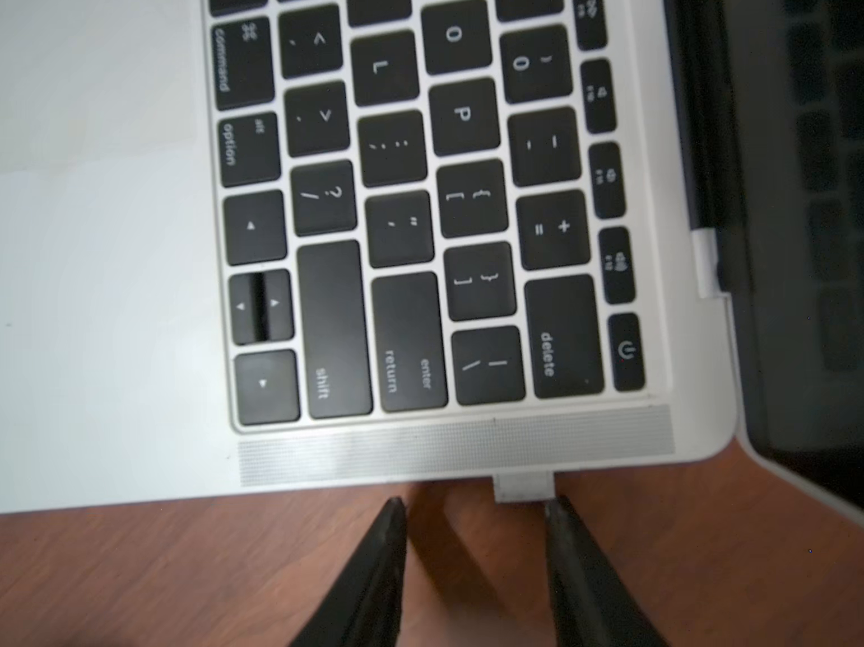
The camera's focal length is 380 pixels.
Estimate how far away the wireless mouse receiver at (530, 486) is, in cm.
9.8
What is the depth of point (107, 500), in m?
0.102
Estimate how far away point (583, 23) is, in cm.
9.0
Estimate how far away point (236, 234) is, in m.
0.096
